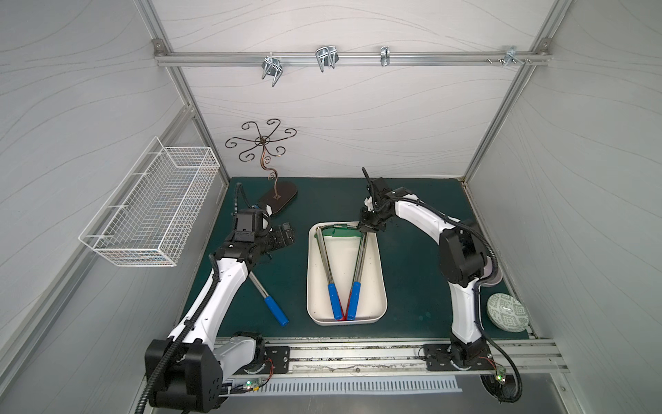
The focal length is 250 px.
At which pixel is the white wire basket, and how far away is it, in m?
(150, 218), 0.700 m
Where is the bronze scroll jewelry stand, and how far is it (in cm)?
(270, 135), 94.8 cm
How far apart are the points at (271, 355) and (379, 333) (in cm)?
33.6
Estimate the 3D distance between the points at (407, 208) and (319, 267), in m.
0.43
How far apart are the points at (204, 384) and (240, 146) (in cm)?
72.3
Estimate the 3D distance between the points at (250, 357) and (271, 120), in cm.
80.1
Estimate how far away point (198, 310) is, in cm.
43.9
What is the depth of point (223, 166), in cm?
118.0
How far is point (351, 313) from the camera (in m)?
0.76
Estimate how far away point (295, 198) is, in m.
1.17
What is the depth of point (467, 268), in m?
0.56
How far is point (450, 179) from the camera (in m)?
1.27
